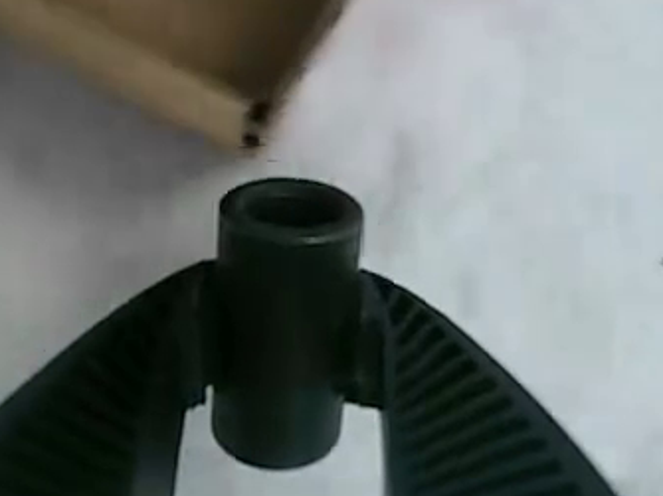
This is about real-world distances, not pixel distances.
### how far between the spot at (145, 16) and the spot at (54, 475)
0.089 m

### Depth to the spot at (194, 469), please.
0.158 m

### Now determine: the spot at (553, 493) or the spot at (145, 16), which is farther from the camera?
the spot at (145, 16)

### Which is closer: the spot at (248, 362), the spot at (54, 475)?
the spot at (54, 475)

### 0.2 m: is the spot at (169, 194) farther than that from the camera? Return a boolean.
false

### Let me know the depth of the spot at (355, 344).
0.122 m

